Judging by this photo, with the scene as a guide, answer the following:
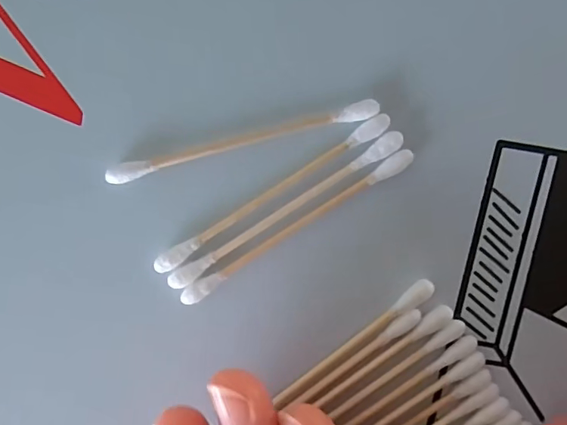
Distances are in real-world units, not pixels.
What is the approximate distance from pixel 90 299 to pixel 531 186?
13.0 cm

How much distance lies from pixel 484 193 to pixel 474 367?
0.048m

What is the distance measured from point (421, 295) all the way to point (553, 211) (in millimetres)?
43

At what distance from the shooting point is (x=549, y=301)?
0.442 ft

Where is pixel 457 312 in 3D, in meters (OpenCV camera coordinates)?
(0.048, 0.028, 0.134)

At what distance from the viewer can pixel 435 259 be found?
13.4 cm

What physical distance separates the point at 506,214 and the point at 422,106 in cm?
3.7

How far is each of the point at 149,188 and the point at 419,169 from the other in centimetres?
7.2

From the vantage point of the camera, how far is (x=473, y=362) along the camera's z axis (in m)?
0.133

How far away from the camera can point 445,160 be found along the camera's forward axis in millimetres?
129

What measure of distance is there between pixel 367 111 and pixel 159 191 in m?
0.058

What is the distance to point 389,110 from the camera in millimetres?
126

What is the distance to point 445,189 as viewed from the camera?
130 millimetres

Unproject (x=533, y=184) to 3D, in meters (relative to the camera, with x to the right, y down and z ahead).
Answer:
(0.067, -0.008, 0.130)

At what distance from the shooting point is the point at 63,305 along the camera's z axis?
14.1cm

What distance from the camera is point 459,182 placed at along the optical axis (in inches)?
5.12

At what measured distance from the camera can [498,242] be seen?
5.20 inches

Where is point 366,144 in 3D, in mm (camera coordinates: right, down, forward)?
(21, -17, 125)
